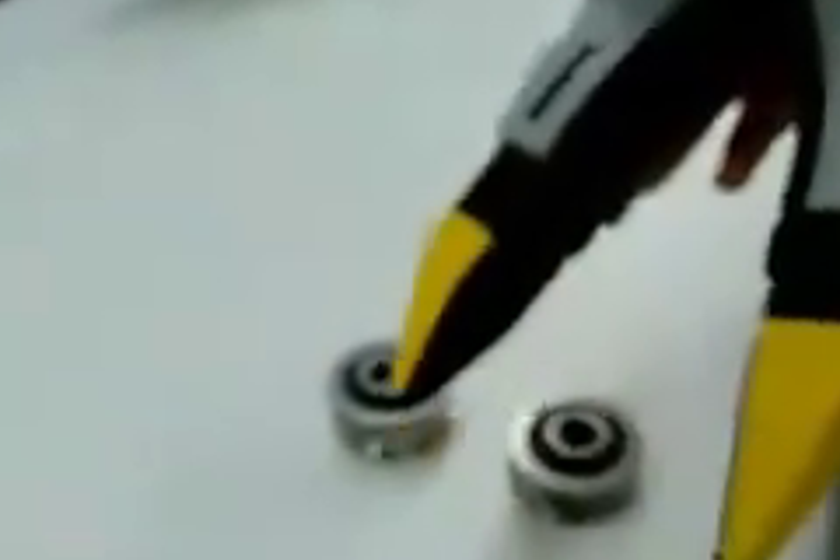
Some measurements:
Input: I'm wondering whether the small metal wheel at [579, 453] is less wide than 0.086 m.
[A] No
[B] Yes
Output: B
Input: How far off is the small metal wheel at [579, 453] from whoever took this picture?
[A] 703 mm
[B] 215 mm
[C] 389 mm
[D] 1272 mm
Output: B
